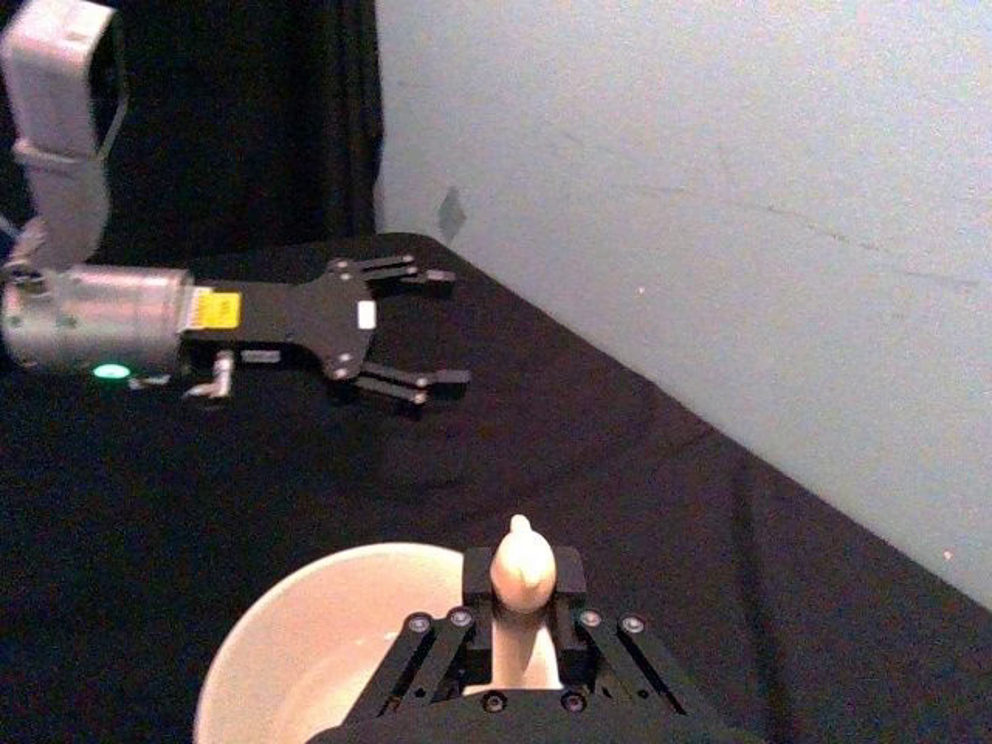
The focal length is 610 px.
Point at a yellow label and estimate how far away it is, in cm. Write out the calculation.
Position in the image: (219, 309)
Endpoints: (196, 311), (239, 311)
Size in pixels = 239 - 196 = 43 px
Real size ≈ 2.1 cm
Depth = focal length × real size / size in pixels = 610 × 2.1 / 43 = 29.8 cm
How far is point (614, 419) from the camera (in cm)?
49.6
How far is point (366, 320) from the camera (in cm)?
33.5
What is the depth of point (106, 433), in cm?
43.2
